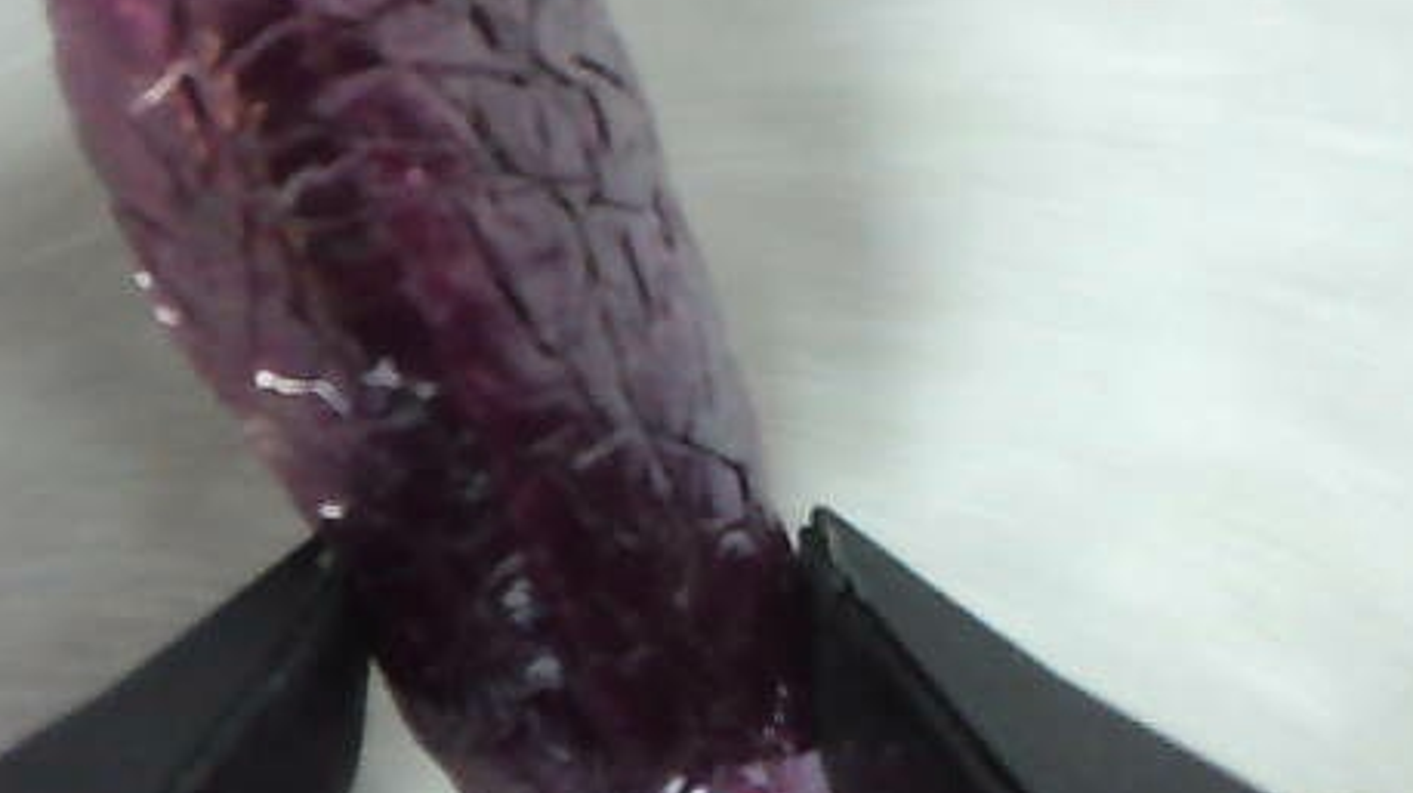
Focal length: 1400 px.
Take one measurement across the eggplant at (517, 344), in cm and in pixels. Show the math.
Real size ≈ 3.8 cm
Endpoints: (261, 450), (700, 269)
Size in the image = √((700 − 261)² + (450 − 269)²) = 475 px
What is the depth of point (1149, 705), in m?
0.217
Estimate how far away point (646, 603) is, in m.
0.110
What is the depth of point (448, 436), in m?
0.103
